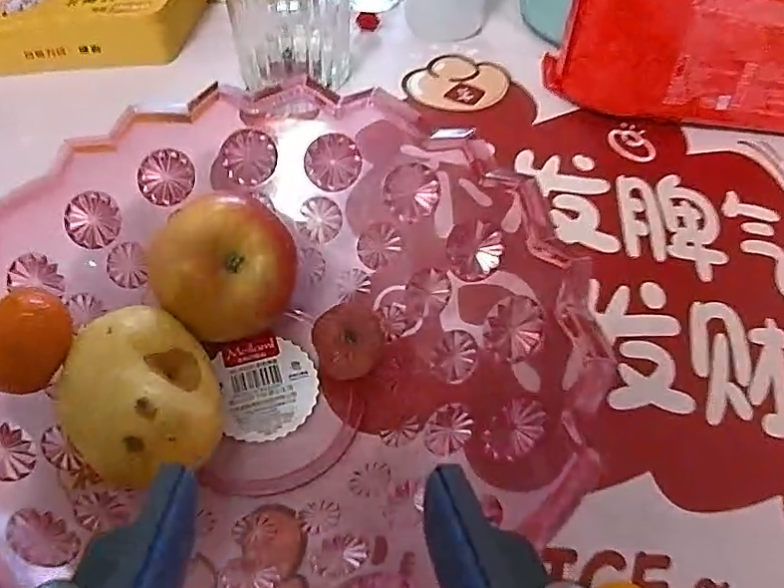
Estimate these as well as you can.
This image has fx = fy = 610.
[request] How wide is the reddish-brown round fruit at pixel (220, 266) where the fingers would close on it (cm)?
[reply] 6.2cm
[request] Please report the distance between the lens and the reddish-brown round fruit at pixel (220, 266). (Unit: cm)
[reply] 24.8cm
